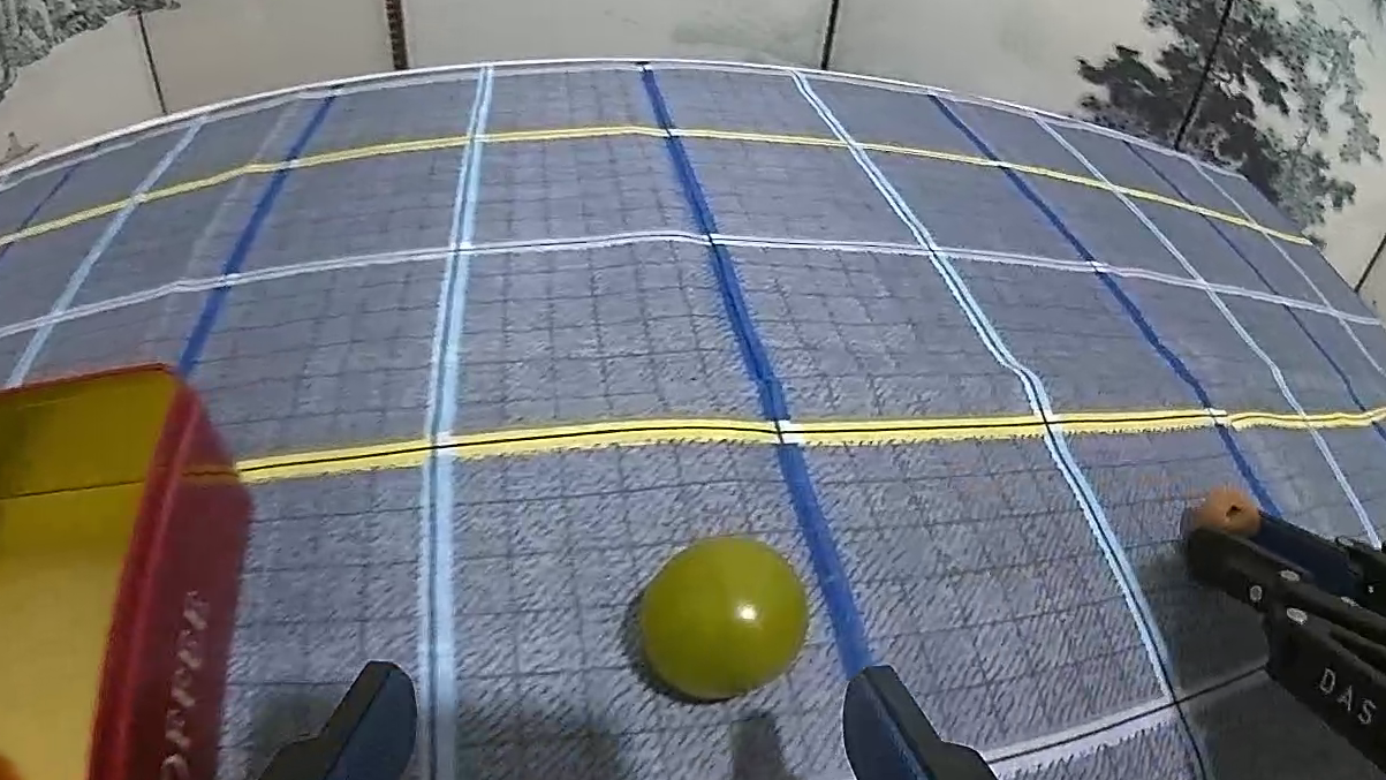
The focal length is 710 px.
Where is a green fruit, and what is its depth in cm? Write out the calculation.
Position in the image: (722, 616)
Edge pixels: (642, 648), (801, 584)
Size in the image = √((801 - 642)² + (648 - 584)²) = 171 px
Physical size ≈ 3.7 cm
Depth = focal length × physical size / size in the image = 710 × 3.7 / 171 = 15.4 cm
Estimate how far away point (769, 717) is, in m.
0.16
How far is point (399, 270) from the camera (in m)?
0.26
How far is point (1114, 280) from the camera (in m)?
0.29
